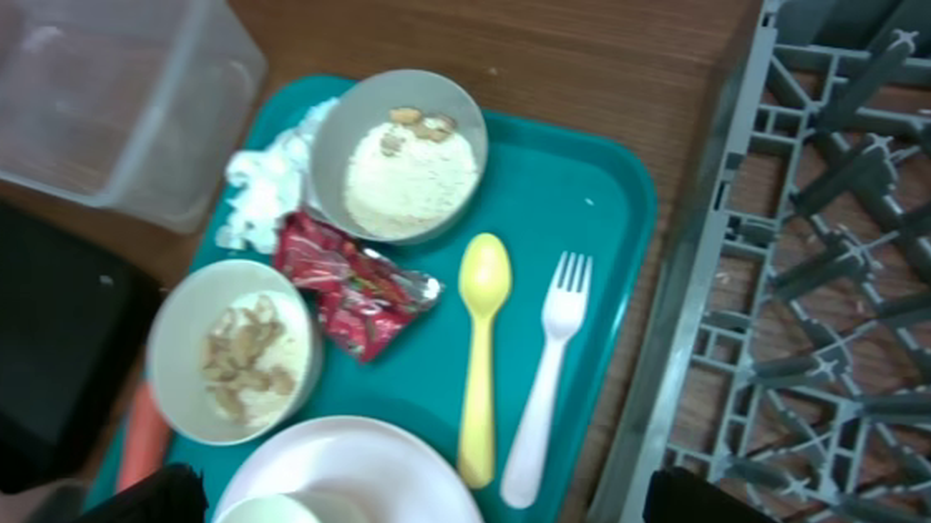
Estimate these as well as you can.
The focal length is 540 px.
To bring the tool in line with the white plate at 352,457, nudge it left.
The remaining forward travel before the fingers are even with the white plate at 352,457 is 7.9 inches.
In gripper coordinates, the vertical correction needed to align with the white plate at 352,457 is 6.6 inches down.
